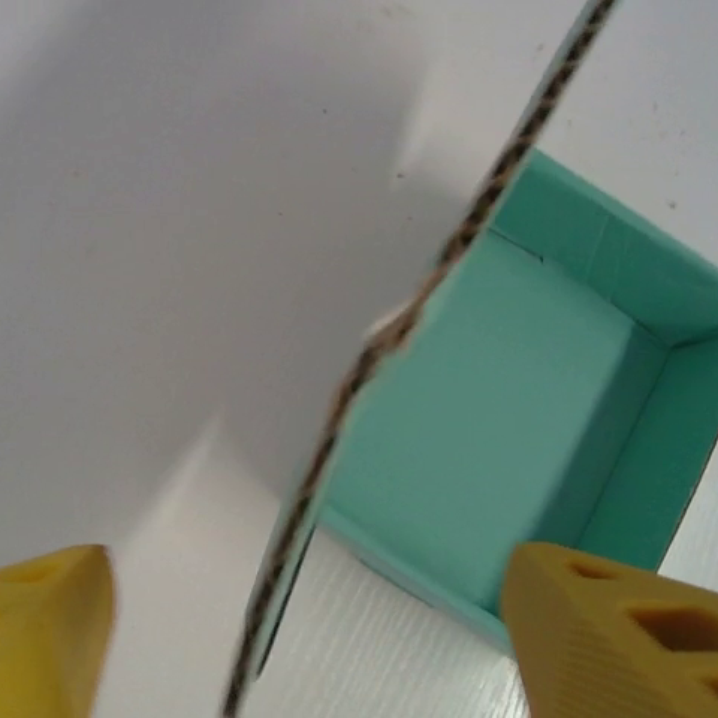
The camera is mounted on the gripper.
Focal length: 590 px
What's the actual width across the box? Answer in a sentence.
I'd put it at 113 millimeters.
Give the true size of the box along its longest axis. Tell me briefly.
Probably 160 millimeters.
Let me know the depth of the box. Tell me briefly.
Roughly 231 millimeters from the viewpoint.
